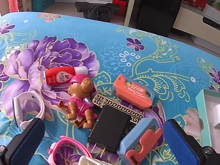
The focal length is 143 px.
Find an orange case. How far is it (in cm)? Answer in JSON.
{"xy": [133, 92], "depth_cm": 21.8}
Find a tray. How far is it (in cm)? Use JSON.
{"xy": [201, 113], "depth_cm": 20.8}
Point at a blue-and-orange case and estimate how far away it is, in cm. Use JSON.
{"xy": [138, 142], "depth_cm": 16.2}
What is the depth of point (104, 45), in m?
0.31
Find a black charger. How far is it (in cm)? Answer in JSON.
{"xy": [109, 128], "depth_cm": 16.9}
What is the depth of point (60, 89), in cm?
22.9
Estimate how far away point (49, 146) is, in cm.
16.3
